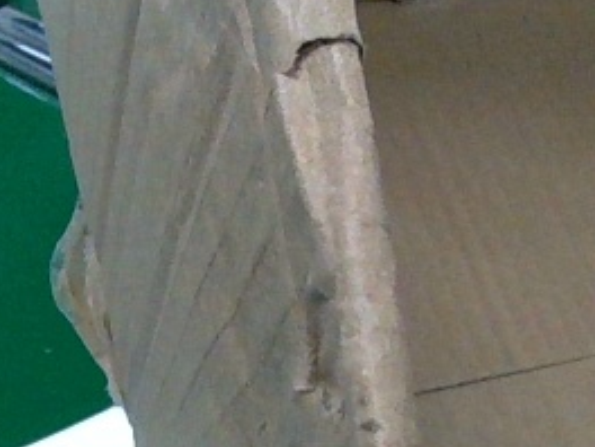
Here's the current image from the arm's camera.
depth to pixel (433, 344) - 28.2 centimeters
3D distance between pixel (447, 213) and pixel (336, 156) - 24.2 centimeters
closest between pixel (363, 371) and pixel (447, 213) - pixel (363, 371)
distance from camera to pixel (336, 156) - 7.2 centimeters
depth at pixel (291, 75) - 7.7 centimeters
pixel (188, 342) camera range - 13.0 centimeters
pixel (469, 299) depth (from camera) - 29.3 centimeters
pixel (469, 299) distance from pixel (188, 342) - 17.8 centimeters
